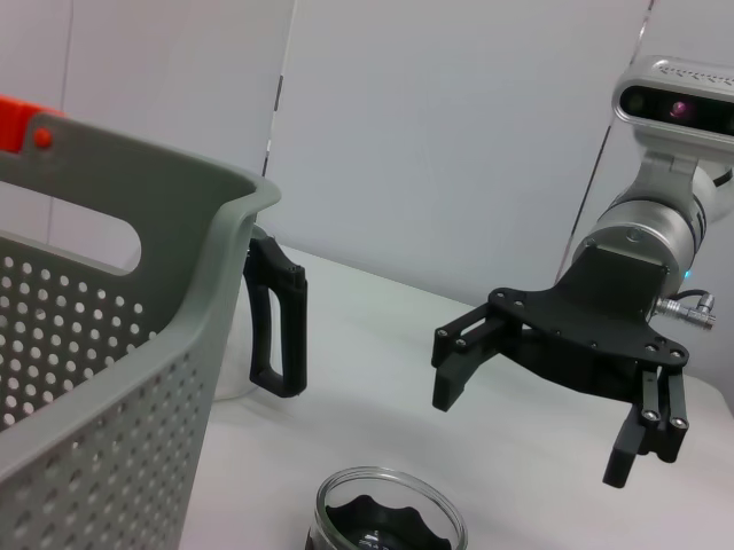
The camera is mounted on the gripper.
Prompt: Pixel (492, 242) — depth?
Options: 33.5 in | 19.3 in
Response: 33.5 in

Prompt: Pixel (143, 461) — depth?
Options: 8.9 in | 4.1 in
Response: 8.9 in

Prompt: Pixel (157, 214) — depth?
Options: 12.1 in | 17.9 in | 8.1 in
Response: 12.1 in

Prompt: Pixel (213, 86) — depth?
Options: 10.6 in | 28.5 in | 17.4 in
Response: 28.5 in

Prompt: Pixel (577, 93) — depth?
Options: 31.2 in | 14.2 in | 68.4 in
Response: 31.2 in

